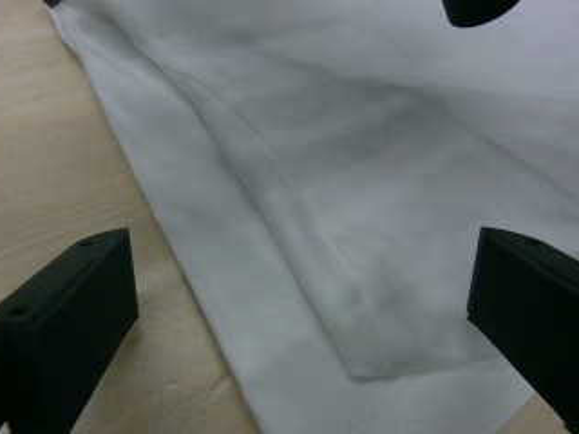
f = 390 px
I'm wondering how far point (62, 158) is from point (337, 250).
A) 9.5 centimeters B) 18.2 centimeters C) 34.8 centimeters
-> A
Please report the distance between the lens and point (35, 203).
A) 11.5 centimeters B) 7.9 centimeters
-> A
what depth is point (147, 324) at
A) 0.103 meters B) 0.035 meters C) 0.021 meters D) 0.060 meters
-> A
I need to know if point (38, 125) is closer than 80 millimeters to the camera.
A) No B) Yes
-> A
